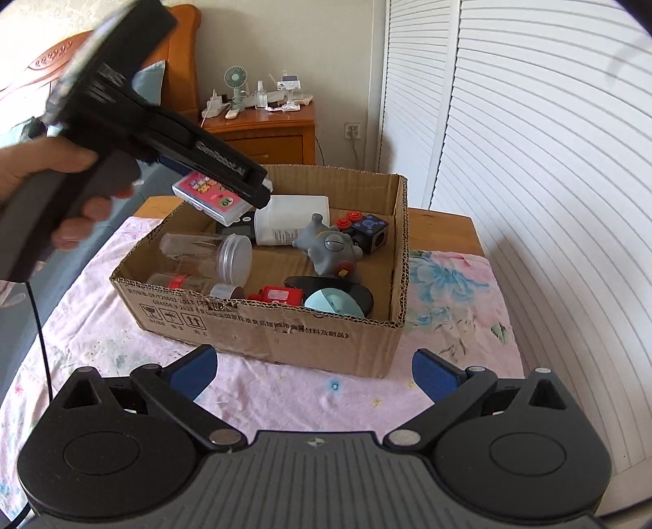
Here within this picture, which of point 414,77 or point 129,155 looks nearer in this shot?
point 129,155

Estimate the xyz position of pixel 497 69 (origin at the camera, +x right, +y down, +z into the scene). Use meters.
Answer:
(0.320, -0.368, 0.366)

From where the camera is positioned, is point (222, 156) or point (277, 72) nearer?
point (222, 156)

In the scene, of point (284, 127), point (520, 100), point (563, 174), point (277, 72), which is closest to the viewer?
point (563, 174)

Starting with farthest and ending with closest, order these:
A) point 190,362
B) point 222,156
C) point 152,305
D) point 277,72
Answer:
1. point 277,72
2. point 152,305
3. point 222,156
4. point 190,362

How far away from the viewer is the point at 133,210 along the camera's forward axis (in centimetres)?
69.9

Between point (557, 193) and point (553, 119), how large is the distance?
0.344 ft

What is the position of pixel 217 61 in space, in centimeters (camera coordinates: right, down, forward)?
(-44.8, -100.2, 108.5)

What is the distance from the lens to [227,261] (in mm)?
267

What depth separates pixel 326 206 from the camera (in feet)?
1.111

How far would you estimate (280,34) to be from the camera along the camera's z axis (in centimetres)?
103.3

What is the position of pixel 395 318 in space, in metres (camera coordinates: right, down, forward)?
(0.058, 0.029, 0.215)

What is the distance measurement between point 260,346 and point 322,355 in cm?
5.1

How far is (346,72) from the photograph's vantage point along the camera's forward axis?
3.888 ft

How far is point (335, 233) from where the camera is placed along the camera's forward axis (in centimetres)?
28.3

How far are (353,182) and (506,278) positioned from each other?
1.031 ft

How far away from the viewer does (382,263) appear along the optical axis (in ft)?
1.059

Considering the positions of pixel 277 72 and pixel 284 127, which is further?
pixel 277 72

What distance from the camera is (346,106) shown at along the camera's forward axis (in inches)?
51.52

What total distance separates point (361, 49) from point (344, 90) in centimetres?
23.1

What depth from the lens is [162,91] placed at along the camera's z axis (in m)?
1.003

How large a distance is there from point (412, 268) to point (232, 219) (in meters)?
0.210

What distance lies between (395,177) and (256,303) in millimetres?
261
